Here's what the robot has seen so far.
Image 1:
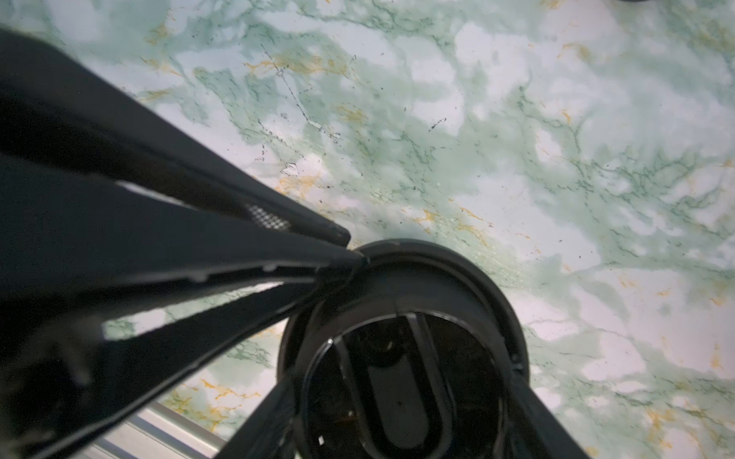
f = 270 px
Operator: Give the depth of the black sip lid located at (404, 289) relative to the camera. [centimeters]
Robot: Relative to the camera, the black sip lid located at (404, 289) sits at a depth of 8.0 centimeters.
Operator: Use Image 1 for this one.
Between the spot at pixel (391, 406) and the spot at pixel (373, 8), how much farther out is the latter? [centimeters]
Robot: The extra depth of the spot at pixel (373, 8) over the spot at pixel (391, 406) is 10.8 centimeters.
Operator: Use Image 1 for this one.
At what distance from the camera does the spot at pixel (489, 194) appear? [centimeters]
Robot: Seen from the camera, the spot at pixel (489, 194) lies at a depth of 18.8 centimeters.
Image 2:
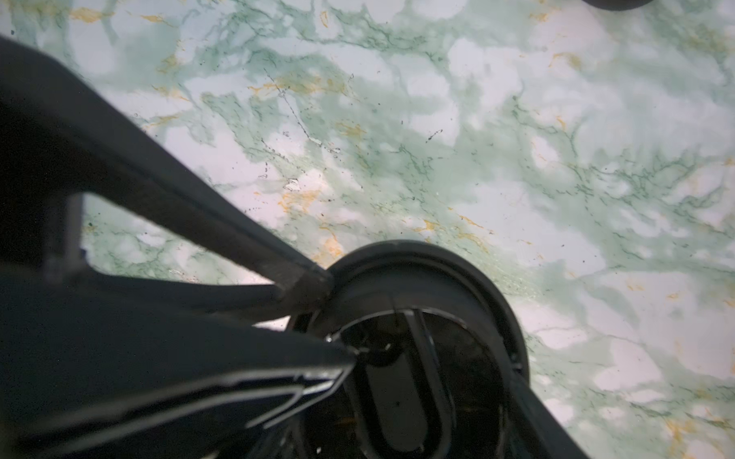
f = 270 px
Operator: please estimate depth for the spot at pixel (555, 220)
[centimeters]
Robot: From the viewpoint of this photo, the spot at pixel (555, 220) is 18.2 centimeters away.
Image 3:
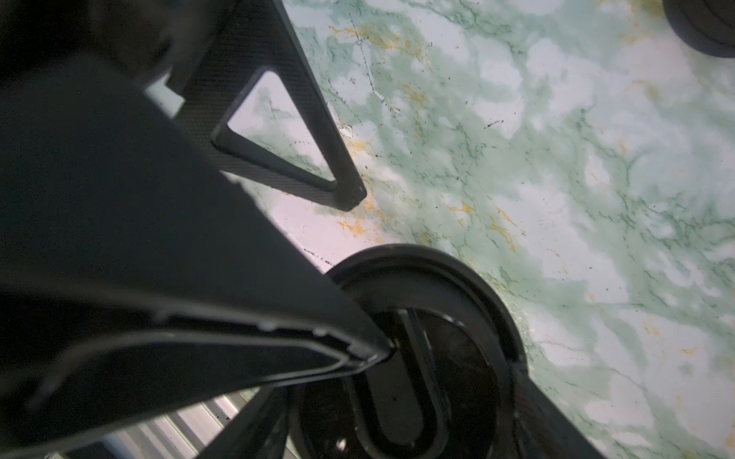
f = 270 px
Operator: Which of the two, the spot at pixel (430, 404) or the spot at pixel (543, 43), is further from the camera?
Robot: Of the spot at pixel (430, 404) and the spot at pixel (543, 43), the camera is farther from the spot at pixel (543, 43).
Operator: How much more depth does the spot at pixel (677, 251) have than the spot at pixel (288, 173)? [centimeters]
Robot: Taking the spot at pixel (288, 173) as the reference, the spot at pixel (677, 251) is farther away by 4.5 centimeters.
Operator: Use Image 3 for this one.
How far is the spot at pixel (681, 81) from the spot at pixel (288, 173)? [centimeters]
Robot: distance from the spot at pixel (681, 81) to the spot at pixel (288, 173) is roughly 26.9 centimeters
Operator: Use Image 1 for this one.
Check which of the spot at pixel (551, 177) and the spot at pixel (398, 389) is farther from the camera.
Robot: Comparing the spot at pixel (551, 177) with the spot at pixel (398, 389), the object at greater depth is the spot at pixel (551, 177).
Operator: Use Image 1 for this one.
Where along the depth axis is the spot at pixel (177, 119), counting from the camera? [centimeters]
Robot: The range from the camera to the spot at pixel (177, 119) is 21.6 centimeters.
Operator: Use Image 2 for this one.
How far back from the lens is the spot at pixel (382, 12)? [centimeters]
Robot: The camera sees the spot at pixel (382, 12) at a depth of 19.8 centimeters.
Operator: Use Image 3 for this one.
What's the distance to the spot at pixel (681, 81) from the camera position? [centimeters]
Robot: The distance between the lens and the spot at pixel (681, 81) is 16.5 centimeters.
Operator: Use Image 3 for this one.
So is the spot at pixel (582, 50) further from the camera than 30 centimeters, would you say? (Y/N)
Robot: N
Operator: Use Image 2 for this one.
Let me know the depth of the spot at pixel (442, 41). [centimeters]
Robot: The estimated depth of the spot at pixel (442, 41) from the camera is 19.2 centimeters.
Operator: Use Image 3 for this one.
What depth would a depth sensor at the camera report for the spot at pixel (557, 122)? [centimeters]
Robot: From where the picture was taken, the spot at pixel (557, 122) is about 18.2 centimeters away.
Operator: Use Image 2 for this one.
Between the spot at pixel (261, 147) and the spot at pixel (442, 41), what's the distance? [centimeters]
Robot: Going straight from the spot at pixel (261, 147) to the spot at pixel (442, 41) covers 15.5 centimeters.
